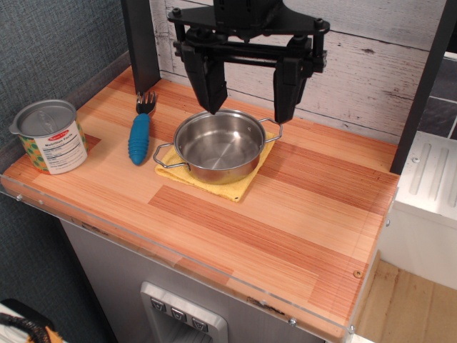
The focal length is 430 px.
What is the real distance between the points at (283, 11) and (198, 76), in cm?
6.8
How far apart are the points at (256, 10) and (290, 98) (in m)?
0.060
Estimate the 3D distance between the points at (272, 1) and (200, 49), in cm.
5.4
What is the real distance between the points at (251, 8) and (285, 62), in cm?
3.7
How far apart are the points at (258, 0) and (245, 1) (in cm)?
0.7
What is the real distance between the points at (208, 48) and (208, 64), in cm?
1.2
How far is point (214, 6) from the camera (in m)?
0.252
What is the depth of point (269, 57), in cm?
27.0
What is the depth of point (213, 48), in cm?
27.9
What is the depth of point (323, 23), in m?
0.249
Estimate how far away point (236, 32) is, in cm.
25.5
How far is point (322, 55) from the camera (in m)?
0.258
